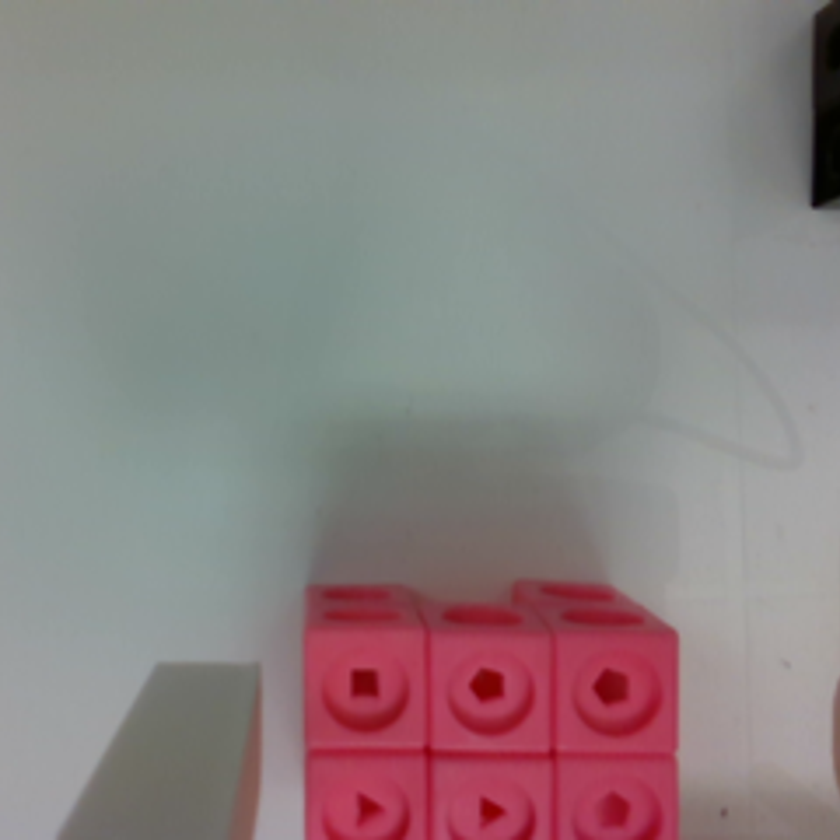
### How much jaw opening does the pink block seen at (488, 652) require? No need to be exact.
2 cm.

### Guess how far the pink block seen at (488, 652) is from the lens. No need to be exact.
17 cm.

